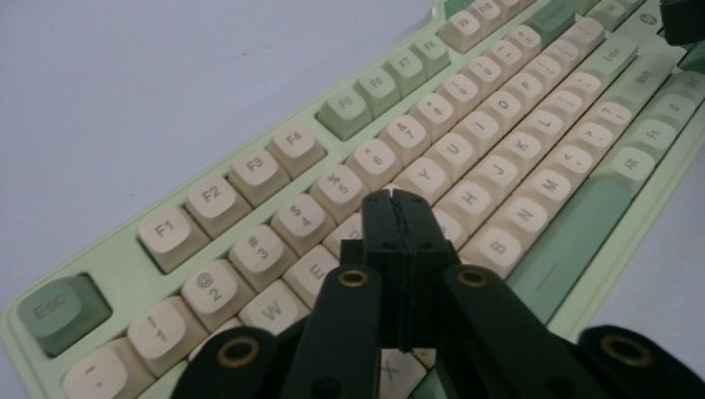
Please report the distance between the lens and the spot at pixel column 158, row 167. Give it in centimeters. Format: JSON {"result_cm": 18.4}
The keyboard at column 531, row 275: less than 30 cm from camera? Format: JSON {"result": true}
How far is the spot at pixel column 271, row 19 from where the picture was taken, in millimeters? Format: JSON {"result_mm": 251}
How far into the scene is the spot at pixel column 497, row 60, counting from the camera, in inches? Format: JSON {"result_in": 7.0}
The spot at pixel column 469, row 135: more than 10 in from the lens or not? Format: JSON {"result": false}
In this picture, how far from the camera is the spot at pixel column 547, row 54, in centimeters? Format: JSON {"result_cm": 18.5}
